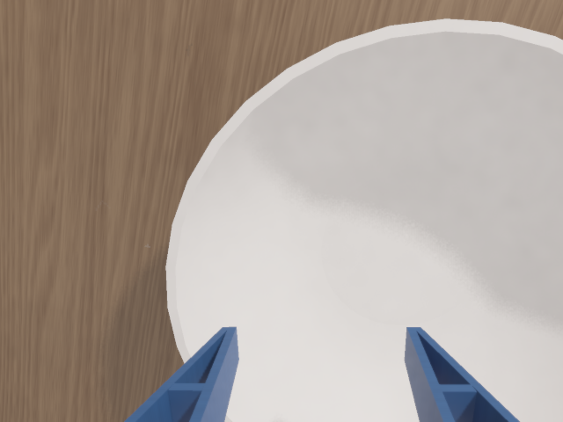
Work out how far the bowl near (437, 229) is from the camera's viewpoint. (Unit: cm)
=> 17.0
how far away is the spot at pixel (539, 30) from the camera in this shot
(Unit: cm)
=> 14.8
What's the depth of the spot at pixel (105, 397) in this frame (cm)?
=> 21.5
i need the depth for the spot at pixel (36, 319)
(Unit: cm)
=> 20.5
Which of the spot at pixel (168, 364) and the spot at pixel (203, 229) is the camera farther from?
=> spot at pixel (168, 364)
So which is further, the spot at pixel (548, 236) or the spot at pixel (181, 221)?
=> spot at pixel (548, 236)
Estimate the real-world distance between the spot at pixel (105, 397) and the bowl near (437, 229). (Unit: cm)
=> 17.5
